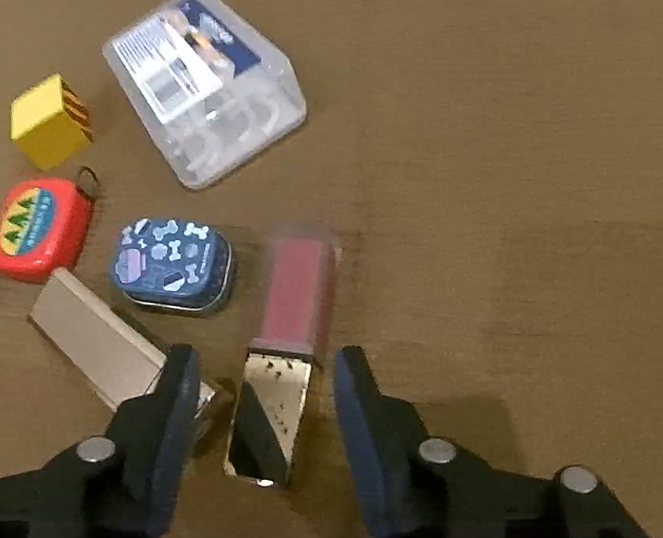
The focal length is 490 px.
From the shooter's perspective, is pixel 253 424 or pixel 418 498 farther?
pixel 253 424

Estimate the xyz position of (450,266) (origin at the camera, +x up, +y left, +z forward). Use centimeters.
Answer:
(0.0, -4.0, 16.0)

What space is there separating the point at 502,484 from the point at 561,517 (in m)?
0.01

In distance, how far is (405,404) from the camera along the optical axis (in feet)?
0.32

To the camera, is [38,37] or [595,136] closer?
[595,136]

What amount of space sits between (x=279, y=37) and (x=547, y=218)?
15.0 cm

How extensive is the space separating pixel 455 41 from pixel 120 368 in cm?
19.3

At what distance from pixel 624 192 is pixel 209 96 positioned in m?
0.16

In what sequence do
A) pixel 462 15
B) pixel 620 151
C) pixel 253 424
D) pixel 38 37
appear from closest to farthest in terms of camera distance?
pixel 253 424 → pixel 620 151 → pixel 462 15 → pixel 38 37

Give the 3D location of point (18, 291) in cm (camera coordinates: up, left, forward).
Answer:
(-1.3, 13.6, 18.2)

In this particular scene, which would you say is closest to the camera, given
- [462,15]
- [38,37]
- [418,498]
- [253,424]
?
[418,498]

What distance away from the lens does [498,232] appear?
163 mm

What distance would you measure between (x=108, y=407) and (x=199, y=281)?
62 millimetres

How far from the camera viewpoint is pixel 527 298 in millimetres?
152

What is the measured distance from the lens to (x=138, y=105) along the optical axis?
0.555 ft

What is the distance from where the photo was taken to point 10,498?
65mm

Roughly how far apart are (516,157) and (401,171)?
46 mm

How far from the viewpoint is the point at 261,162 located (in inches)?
7.41

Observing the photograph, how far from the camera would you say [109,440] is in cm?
7.7

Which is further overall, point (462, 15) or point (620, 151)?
point (462, 15)

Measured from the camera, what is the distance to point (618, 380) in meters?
0.14

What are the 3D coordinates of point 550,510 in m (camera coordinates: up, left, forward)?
(-0.043, -0.040, 0.073)

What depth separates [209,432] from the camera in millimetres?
150
